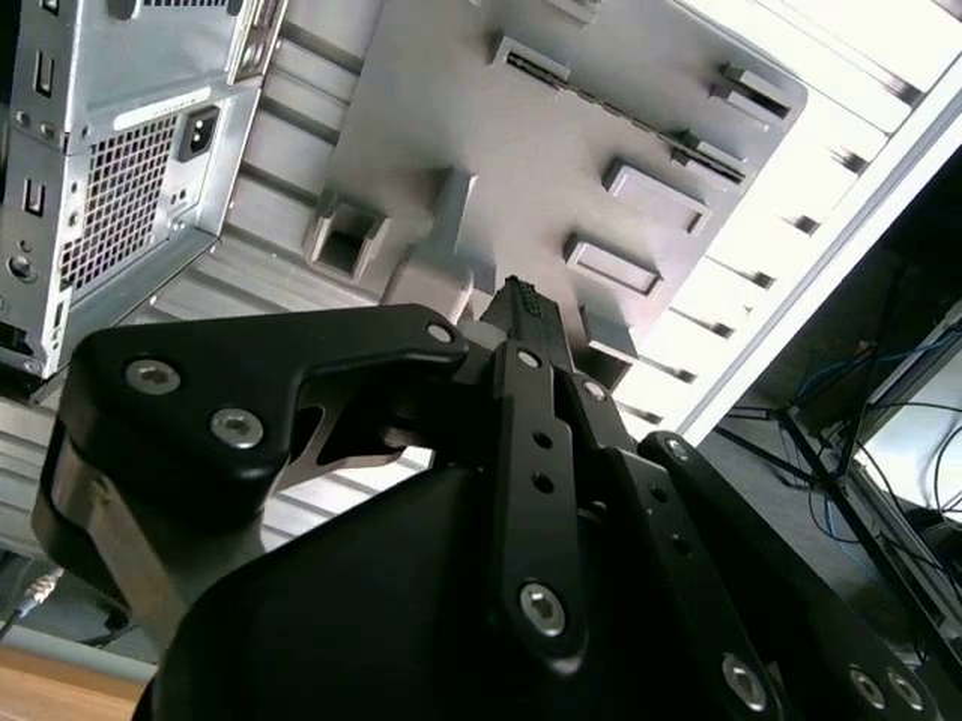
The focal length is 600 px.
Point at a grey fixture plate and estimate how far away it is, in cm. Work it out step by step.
Position in the image: (436, 108)
Opposite edges: (352, 103), (736, 204)
Span in pixels = √((736 − 352)² + (204 − 103)²) = 397 px
Real span ≈ 21.9 cm
Distance from the camera = focal length × real span ÷ span in pixels = 600 × 21.9 ÷ 397 = 33.1 cm
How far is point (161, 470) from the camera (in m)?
0.070
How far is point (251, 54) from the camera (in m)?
0.279
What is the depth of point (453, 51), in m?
0.301
